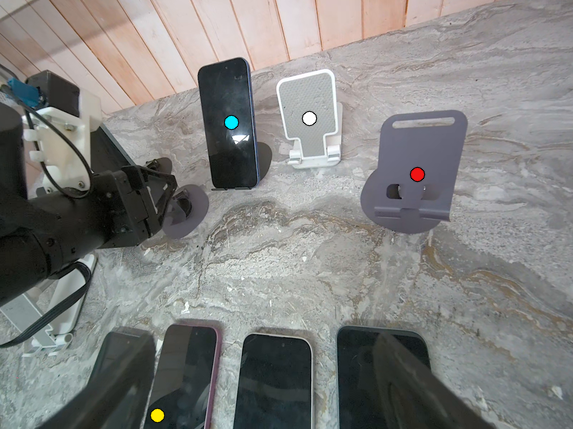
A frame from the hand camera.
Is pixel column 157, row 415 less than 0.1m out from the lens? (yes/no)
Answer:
No.
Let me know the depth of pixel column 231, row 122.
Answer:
Approximately 0.298m.
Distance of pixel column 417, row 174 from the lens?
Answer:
Approximately 0.215m.
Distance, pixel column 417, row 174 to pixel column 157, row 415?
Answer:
Approximately 0.326m.
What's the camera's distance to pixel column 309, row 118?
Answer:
Approximately 0.290m.
